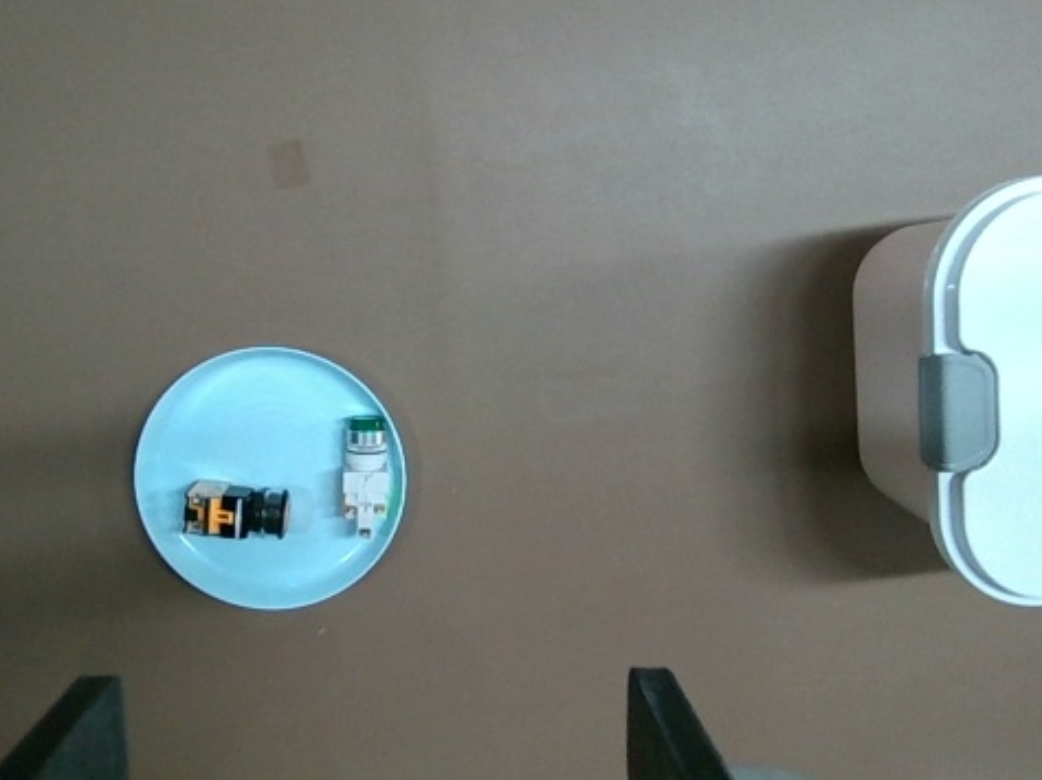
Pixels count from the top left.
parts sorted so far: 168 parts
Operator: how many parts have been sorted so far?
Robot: 168 parts
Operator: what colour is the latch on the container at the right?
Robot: grey
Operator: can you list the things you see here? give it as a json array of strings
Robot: ["round light blue plate", "black and orange component", "white and green component", "lidded container", "dark gripper fingers"]
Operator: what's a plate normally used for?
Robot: serving or holding food
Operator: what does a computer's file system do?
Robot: it organises how files are stored and found on a drive.
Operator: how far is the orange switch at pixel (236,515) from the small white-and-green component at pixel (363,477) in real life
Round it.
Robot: approximately 0.09 meters
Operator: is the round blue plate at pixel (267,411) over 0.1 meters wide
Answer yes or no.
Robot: yes
